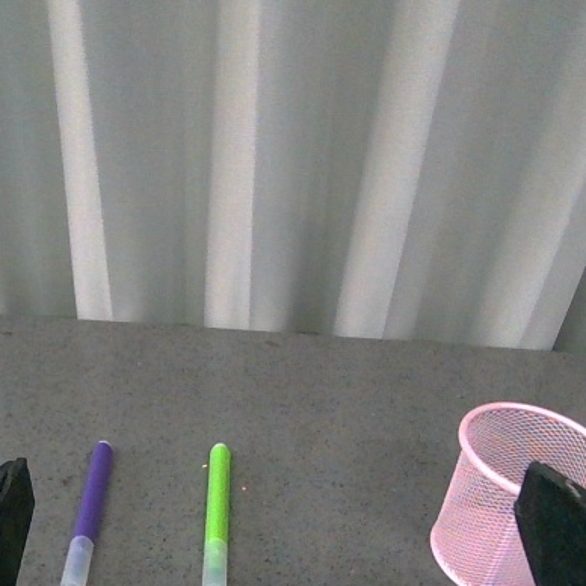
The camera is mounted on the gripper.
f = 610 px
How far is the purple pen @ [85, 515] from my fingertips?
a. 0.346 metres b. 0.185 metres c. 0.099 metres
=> a.
